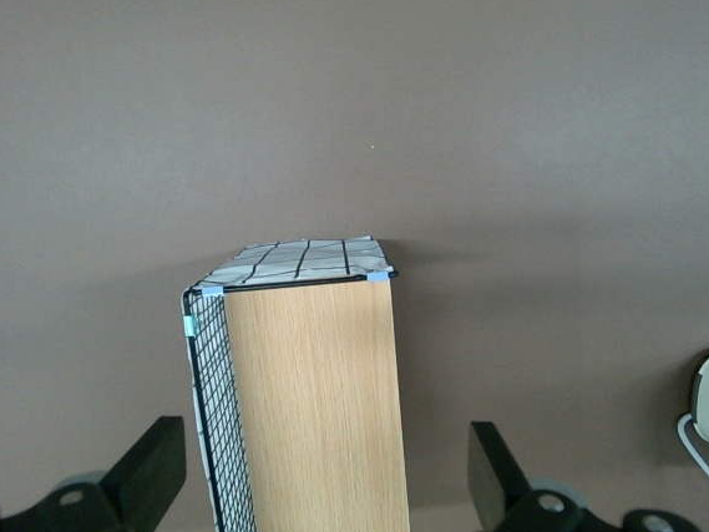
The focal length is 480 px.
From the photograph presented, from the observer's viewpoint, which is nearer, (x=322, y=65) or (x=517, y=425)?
(x=322, y=65)

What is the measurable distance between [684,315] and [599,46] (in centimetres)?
34.6

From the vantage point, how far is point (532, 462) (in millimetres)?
629

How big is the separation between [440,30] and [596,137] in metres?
0.221

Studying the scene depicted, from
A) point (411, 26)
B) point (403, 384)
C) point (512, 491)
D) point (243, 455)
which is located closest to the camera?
point (512, 491)

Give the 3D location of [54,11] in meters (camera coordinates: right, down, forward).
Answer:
(-0.331, -0.280, 0.533)

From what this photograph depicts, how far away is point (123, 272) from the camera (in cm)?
57.4

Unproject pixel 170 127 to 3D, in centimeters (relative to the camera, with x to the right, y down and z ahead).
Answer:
(-21.0, -15.8, 55.1)

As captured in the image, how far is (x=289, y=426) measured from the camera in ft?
1.384

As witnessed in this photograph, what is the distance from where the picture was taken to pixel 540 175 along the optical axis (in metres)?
0.569

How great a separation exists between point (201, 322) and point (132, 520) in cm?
26.8

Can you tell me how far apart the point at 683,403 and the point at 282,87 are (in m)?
0.634

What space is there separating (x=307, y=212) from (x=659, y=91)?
43.7 cm

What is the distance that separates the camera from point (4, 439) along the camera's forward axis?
598 millimetres

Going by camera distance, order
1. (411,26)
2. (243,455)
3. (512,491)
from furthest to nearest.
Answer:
(411,26) > (243,455) > (512,491)

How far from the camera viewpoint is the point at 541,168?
1.861ft

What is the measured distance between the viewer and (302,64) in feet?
1.783

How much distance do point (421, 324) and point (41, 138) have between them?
0.493 metres

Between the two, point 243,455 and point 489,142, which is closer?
point 243,455

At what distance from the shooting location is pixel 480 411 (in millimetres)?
612

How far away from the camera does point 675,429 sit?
621 mm

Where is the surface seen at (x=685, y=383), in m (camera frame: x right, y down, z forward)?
(0.423, 0.150, 0.610)

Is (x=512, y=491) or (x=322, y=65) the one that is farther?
(x=322, y=65)
